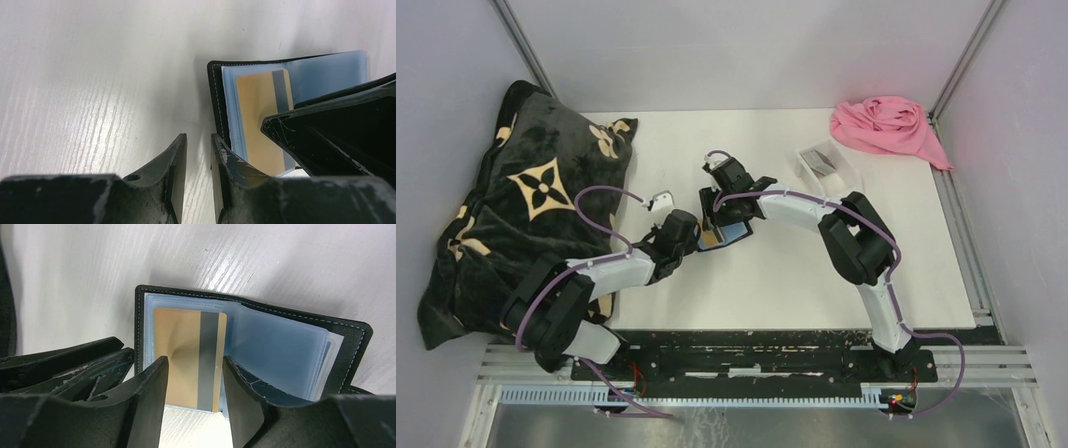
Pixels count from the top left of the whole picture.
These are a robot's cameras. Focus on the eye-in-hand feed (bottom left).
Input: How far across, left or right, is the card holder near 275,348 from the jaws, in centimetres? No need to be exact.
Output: Right: 5 centimetres
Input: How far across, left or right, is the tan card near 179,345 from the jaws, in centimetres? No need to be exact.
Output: Left: 1 centimetre
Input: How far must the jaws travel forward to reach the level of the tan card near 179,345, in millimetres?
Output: Around 11 millimetres
